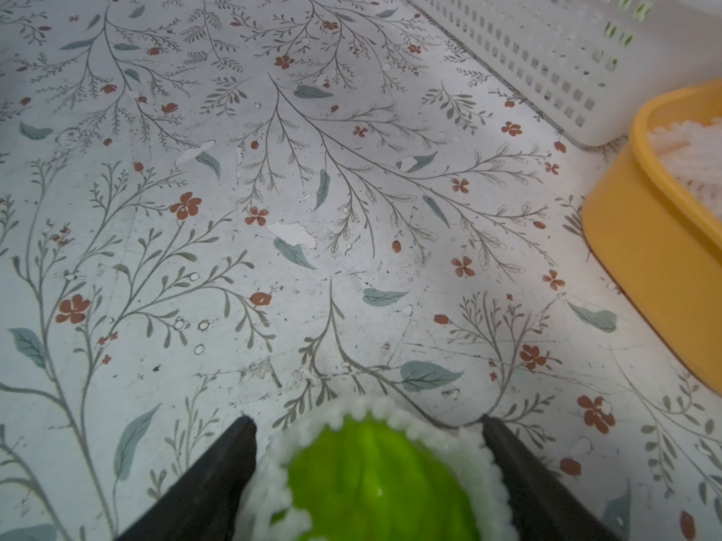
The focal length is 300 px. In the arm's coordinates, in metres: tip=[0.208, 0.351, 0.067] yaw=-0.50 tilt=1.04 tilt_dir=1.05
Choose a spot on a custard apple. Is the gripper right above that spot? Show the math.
Custard apple: pixel (373, 483)
Spot straight below the gripper: (366, 448)
Offset right in the image ≈ 0.000 m
Offset up in the image ≈ -0.011 m
Image right, in the arm's axes = (cos(yaw), sin(yaw)) = (cos(-0.50), sin(-0.50)) = (0.878, -0.479)
Image up, in the arm's axes = (-sin(yaw), cos(yaw)) = (0.479, 0.878)
Move = offset right × image right + offset up × image up = 0.000 × (0.878, -0.479) + (-0.011) × (0.479, 0.878) = (-0.005, -0.010) m
Goal = tip + move = (0.208, 0.351) + (-0.005, -0.010) = (0.203, 0.341) m
Length of the move = √((-0.005)² + (-0.010)²) = 0.011 m
Lined up (within 0.02 m)? 0.011 < 0.02, so yes
